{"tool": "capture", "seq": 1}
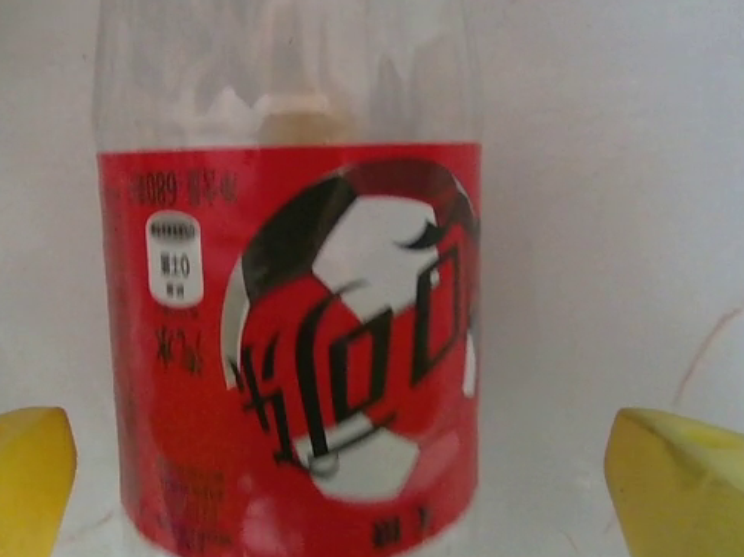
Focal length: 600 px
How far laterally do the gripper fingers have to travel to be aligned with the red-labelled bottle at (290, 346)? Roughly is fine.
left 7 millimetres

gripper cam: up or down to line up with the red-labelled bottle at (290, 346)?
up

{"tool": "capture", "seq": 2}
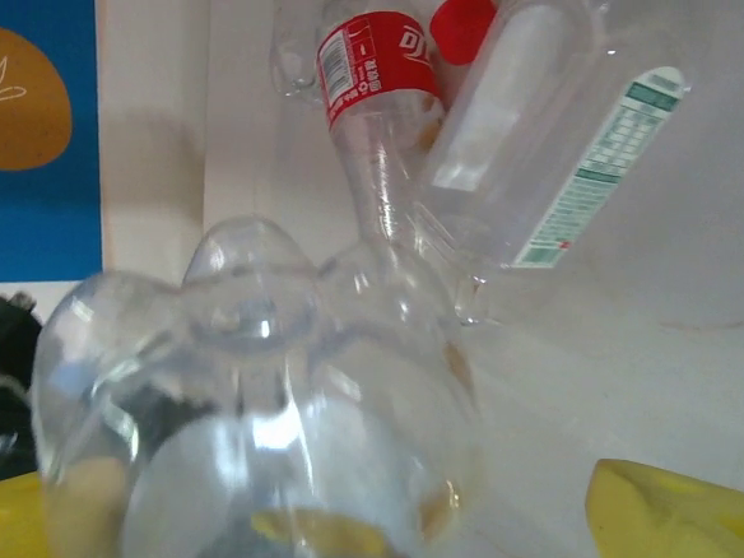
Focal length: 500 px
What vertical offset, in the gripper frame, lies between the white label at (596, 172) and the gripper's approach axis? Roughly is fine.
up 37 millimetres

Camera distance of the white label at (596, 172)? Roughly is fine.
about 167 millimetres

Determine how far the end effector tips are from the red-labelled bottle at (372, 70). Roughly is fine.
about 209 millimetres

